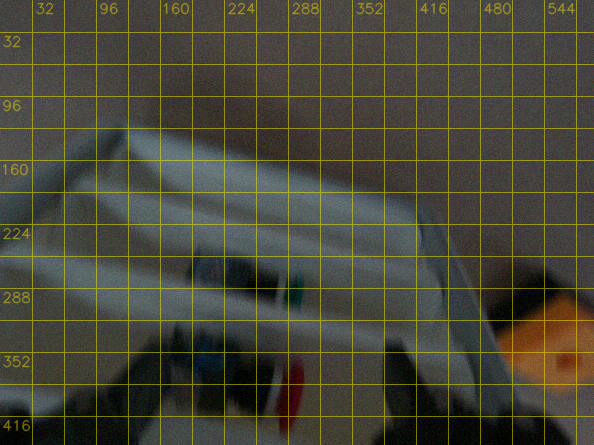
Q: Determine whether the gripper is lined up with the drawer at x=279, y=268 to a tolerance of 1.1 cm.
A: No.
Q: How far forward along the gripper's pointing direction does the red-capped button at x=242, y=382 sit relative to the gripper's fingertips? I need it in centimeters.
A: Around 3.1 cm.
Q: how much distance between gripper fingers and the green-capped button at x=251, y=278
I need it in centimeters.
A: Around 9.1 cm.
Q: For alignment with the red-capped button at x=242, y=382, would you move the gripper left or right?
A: Left.
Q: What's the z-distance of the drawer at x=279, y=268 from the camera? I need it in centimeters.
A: Around 25.6 cm.
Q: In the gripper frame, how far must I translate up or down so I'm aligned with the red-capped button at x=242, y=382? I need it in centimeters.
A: 2.7 cm down.
